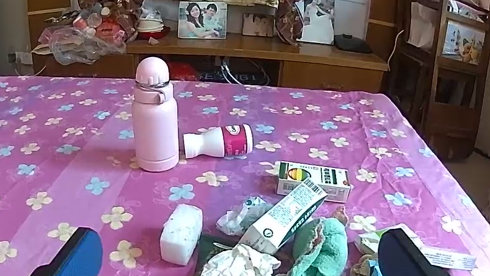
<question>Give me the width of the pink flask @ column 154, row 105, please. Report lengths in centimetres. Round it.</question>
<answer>6 centimetres</answer>
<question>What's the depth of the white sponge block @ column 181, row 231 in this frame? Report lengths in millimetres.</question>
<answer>326 millimetres</answer>
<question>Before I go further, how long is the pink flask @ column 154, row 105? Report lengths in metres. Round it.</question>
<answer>0.17 metres</answer>
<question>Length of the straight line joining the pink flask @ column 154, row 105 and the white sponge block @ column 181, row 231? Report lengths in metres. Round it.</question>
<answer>0.19 metres</answer>
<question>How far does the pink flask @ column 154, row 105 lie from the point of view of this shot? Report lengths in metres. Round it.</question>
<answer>0.44 metres</answer>
